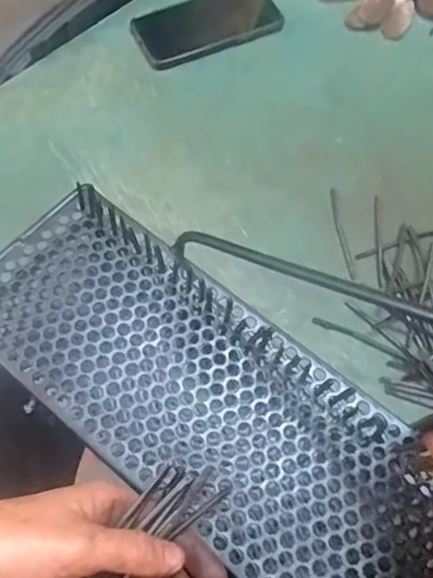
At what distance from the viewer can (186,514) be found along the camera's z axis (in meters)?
0.301

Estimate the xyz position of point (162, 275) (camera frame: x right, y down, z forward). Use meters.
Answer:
(-0.039, -0.010, 0.387)

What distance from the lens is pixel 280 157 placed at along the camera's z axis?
0.544m

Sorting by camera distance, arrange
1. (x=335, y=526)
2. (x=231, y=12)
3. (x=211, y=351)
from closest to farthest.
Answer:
(x=335, y=526) < (x=211, y=351) < (x=231, y=12)

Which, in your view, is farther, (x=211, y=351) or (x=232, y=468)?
(x=211, y=351)

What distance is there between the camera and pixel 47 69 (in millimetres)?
572

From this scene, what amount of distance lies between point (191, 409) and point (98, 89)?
38.6 cm

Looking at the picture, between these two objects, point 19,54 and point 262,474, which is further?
point 19,54

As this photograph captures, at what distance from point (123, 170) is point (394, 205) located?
0.878 ft

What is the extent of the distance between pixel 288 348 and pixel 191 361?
6.7 centimetres

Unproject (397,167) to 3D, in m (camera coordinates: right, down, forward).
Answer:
(0.181, -0.122, 0.540)

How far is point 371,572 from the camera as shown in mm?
315

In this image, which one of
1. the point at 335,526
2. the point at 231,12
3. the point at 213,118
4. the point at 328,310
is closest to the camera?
the point at 335,526

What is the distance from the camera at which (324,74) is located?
58.7 centimetres

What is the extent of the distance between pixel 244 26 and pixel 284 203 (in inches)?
8.95

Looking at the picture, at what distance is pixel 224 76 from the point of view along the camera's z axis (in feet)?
1.892

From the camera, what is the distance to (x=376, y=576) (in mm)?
314

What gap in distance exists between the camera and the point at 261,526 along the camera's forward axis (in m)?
0.320

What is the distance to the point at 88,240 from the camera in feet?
1.299

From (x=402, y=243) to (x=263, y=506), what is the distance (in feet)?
0.948

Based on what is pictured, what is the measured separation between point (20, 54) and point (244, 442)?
48.0 cm

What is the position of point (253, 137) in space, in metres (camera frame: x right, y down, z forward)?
(0.038, -0.156, 0.552)

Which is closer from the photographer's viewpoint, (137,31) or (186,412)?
(186,412)
